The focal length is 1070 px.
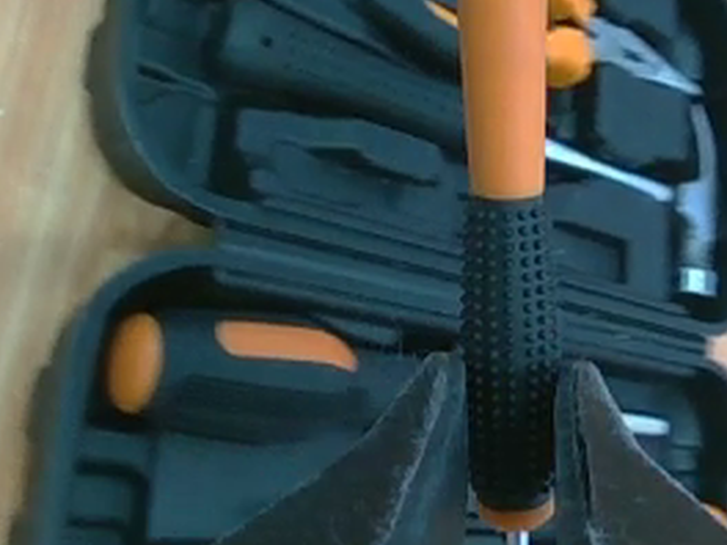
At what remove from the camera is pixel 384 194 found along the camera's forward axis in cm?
31.0

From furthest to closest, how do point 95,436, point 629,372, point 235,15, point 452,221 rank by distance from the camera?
point 629,372
point 452,221
point 235,15
point 95,436

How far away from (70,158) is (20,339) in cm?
4.6

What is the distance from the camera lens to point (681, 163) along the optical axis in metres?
0.392

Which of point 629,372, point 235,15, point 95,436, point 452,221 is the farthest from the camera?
point 629,372

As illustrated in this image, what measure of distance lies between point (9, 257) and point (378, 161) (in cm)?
9.6

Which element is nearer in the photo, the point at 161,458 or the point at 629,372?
the point at 161,458

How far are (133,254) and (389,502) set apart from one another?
0.200m

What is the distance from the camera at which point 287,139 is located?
0.293m

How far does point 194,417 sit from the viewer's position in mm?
260

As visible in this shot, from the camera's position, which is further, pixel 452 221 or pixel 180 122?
pixel 452 221

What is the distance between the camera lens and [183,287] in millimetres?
260

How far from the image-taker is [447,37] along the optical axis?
0.319 m

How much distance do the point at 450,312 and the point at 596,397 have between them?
0.182 metres

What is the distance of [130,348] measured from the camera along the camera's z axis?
25.0cm

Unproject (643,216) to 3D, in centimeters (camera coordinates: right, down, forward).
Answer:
(9.9, -2.0, 37.1)

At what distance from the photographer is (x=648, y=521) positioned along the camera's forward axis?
0.285 feet

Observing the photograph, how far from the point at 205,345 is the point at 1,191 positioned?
61 mm

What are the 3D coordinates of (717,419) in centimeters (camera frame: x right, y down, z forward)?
(13.2, 5.6, 38.9)

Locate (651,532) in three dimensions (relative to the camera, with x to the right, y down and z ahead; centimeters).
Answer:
(2.3, 2.1, 8.4)

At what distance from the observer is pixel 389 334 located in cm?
29.8

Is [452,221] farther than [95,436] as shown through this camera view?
Yes

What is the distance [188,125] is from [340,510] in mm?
210
